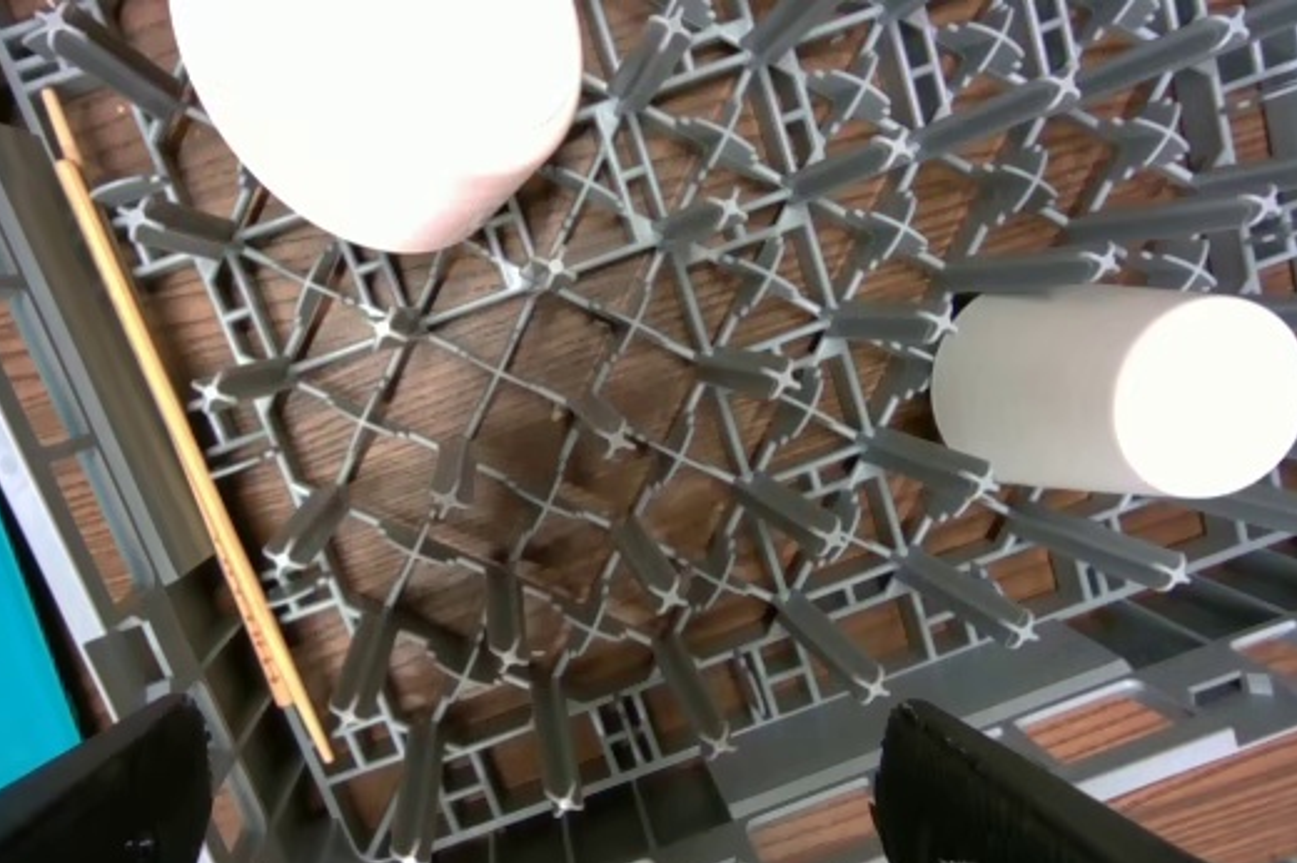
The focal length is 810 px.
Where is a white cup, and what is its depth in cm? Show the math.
Location: (1121, 392)
Edges: (1113, 493), (1126, 287)
Size in pixels = √((1126 - 1113)² + (493 - 287)²) = 206 px
Real size ≈ 6.2 cm
Distance from the camera = focal length × real size / size in pixels = 810 × 6.2 / 206 = 24.4 cm
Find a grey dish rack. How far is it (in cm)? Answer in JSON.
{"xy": [574, 502], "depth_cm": 33.2}
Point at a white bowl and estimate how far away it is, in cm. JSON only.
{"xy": [377, 103], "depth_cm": 20.0}
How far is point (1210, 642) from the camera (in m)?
0.299
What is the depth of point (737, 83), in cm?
30.4
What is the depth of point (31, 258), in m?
0.253
